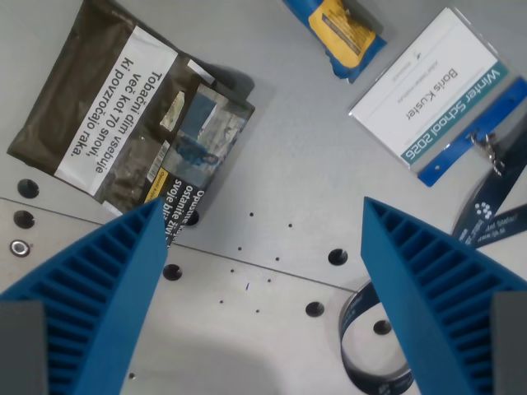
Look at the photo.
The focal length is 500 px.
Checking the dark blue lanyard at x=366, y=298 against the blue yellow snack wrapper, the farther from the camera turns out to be the dark blue lanyard.
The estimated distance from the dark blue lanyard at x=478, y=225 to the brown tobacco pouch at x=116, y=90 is 323 mm.
